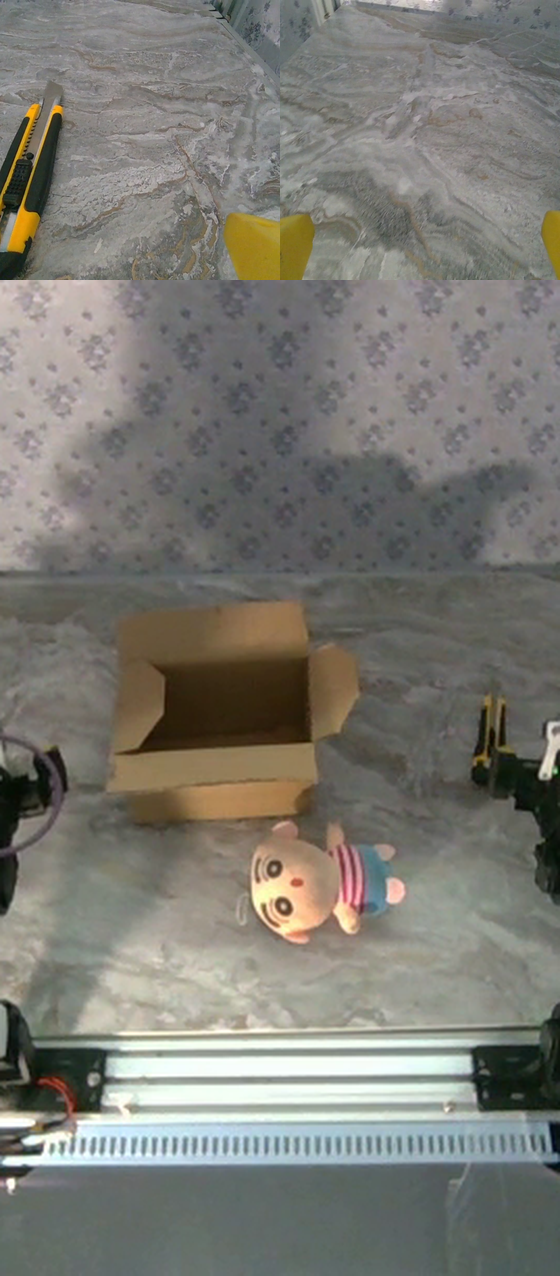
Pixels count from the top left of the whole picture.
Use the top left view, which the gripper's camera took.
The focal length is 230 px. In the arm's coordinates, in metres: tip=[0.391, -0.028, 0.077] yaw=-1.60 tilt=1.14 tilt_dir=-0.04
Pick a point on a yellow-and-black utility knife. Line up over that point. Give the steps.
Yellow-and-black utility knife: at (30, 175)
Going straight down, the gripper lands at: (109, 260)
Gap right in the picture ≈ -0.054 m
Gap up in the picture ≈ 0.049 m
Picture right, in the arm's axes = (cos(yaw), sin(yaw)) = (cos(-1.60), sin(-1.60)) = (-0.029, -1.000)
Picture up, in the arm's axes = (-sin(yaw), cos(yaw)) = (1.000, -0.029)
Move = gap right × picture right + gap up × picture up = -0.054 × (-0.029, -1.000) + 0.049 × (1.000, -0.029) = (0.051, 0.053) m
Goal = tip + move = (0.391, -0.028) + (0.051, 0.053) = (0.442, 0.025) m
Distance to move = √(0.051² + 0.053²) = 0.074 m
Lined up already (within 0.02 m)? 0.074 ≥ 0.02, so no
